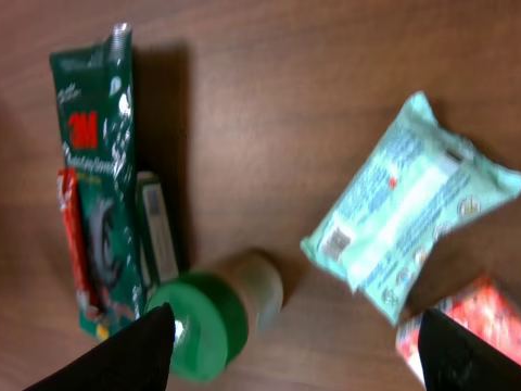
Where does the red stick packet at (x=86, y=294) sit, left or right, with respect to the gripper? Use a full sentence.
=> With the gripper as reference, the red stick packet at (x=86, y=294) sits to the left.
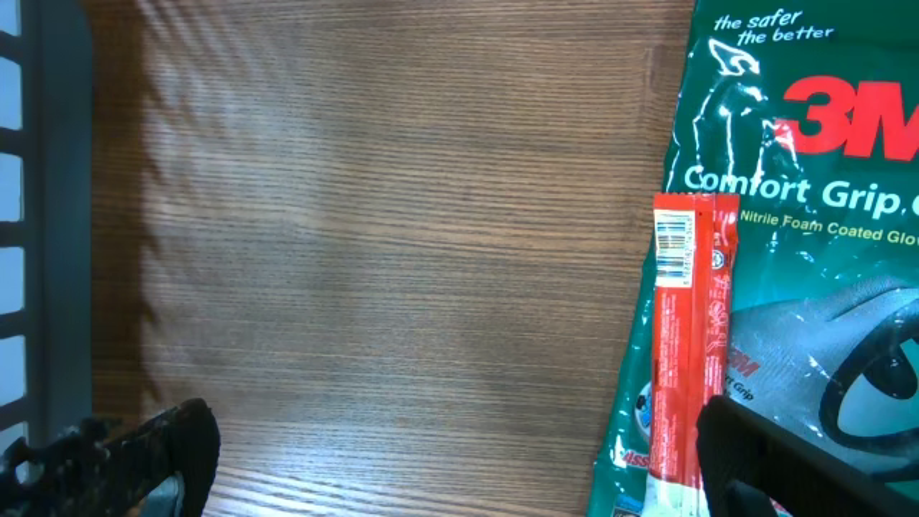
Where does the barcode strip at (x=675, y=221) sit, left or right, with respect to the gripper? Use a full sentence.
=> With the gripper as reference, the barcode strip at (x=675, y=221) sits to the right.
